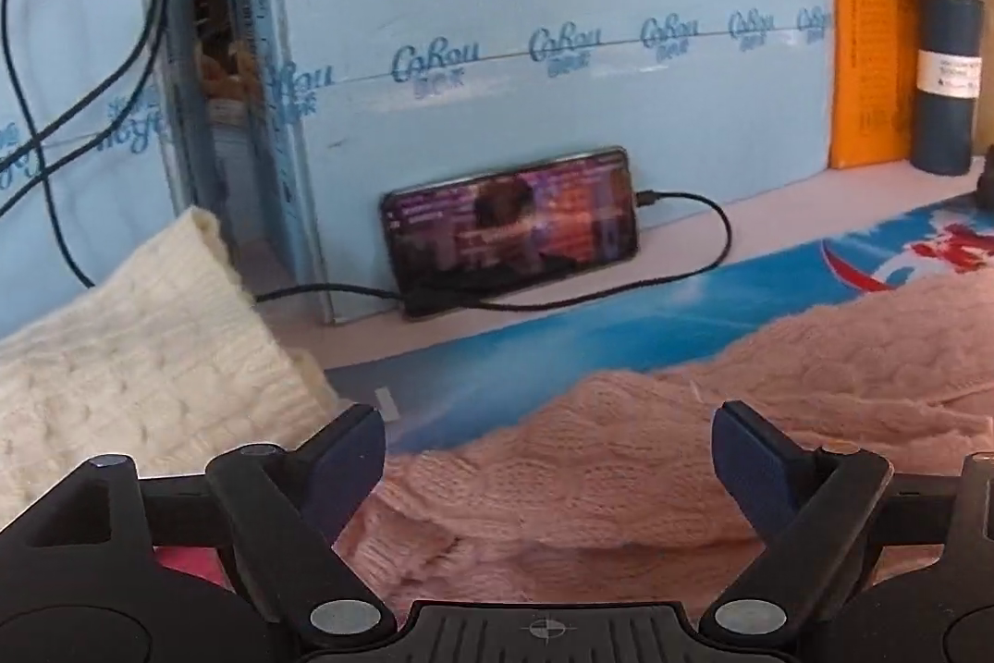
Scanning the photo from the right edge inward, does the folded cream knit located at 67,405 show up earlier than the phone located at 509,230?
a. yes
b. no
b
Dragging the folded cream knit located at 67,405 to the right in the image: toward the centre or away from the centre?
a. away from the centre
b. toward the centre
b
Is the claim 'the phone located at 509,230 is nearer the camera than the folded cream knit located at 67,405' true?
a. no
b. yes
a
